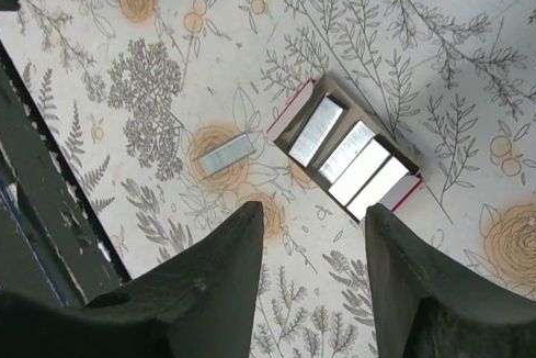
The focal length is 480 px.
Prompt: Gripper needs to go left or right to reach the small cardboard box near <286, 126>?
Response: left

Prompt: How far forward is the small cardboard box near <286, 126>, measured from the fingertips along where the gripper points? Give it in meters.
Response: approximately 0.083 m

